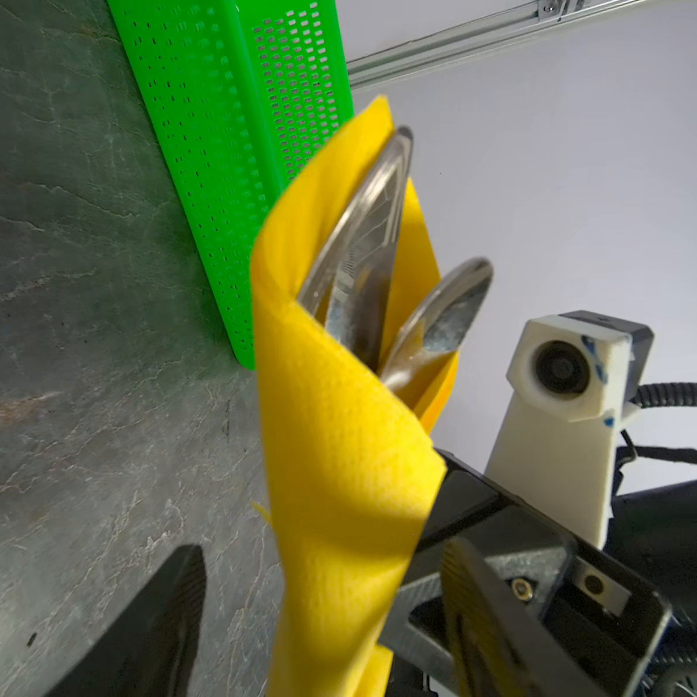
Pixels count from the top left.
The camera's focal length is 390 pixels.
In this wrist-cam shot, is the green perforated basket seen at 241,74 on the left or the right side of the fingers?
left

What vertical offset, in the gripper frame, lies between the yellow napkin seen at 353,463 and the gripper's approach axis? Answer in cm.
4.1 cm up

To center the gripper's aim on the green perforated basket seen at 241,74, which vertical direction in the camera picture?
up

State the lateral offset of the yellow napkin seen at 353,463 with respect to the gripper tips. Answer in cm.
0.7 cm to the right

How far is it, along the gripper's heading, from the fingertips to the green perforated basket seen at 241,74? Answer in cm.
19.3 cm

